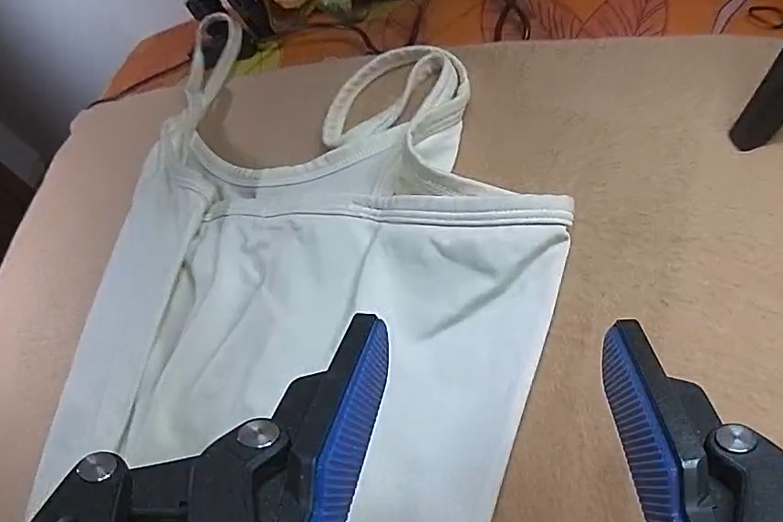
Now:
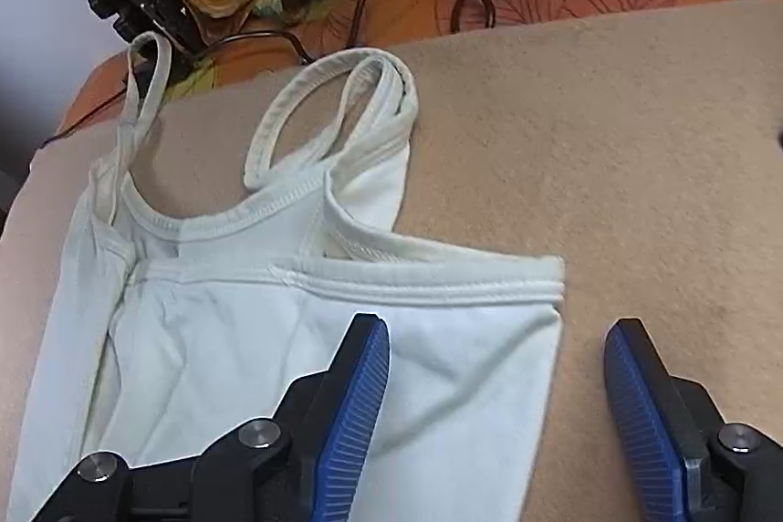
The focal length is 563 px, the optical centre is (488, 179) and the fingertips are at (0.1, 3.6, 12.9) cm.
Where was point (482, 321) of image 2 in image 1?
[517, 235]
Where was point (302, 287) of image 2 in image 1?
[375, 219]
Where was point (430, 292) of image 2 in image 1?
[480, 215]
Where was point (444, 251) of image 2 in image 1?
[491, 190]
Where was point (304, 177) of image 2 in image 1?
[376, 139]
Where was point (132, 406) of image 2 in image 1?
[208, 317]
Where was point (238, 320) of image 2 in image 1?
[319, 243]
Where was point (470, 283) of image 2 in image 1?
[510, 209]
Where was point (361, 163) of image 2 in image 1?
[425, 131]
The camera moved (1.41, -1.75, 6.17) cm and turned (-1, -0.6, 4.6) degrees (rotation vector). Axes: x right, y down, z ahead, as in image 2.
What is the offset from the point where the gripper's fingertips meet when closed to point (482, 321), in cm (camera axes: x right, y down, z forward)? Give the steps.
In image 1: (517, 235)
Lens distortion: small
Without the rotation = (517, 235) rotated by (1, 0.6, -4.6) degrees = (527, 222)
Shift in y = 222 - 321 = -99 px
Pixels from centre = 222 - 179 = 43 px
Depth = (focal length * move down - pixels from centre * move ahead) / shift = (563 * (-1.75) - 43 * 6.17) / (-99) = (-985.25 - 265.31) / (-99) = -1250.56 / (-99) = 12.6 cm
Right of the camera = (x - centre x) * depth / focal length = (482 - 488) * 12.6 / 563 = -0.1 cm
Down from the camera = (y - centre y) * depth / focal length = (321 - 179) * 12.6 / 563 = 3.2 cm
From the fingertips = (right, down, depth) - fingertips = (-0.1, 3.2, 12.6) - (0.1, 3.6, 12.9) = (-0.2, -0.4, -0.3) cm
Would the fingertips close on that exact spot? yes
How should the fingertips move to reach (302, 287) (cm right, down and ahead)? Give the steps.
In image 1: (375, 219)
Lens distortion: too large to triangulate
Estimated depth: about 15.8 cm
Right of the camera: about -5.5 cm
Down from the camera: about 3.2 cm
From the fingertips = (right, down, depth) - fingertips = (-5.5, 3.2, 15.8) - (0.1, 3.6, 12.9) = (-5.6, -0.4, 2.9) cm
Would the fingertips close on that exact spot? no
